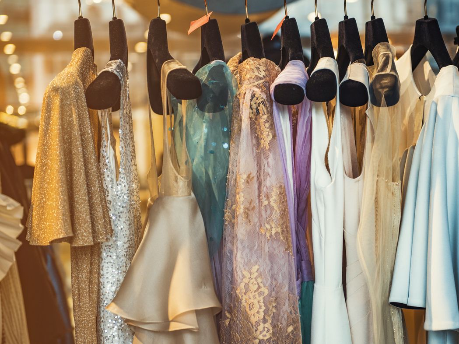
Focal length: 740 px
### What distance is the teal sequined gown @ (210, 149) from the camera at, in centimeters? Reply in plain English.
The z-distance from the camera to the teal sequined gown @ (210, 149) is 142.9 centimeters.

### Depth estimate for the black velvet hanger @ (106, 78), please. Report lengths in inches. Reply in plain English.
From where the picture was taken, the black velvet hanger @ (106, 78) is about 52.2 inches away.

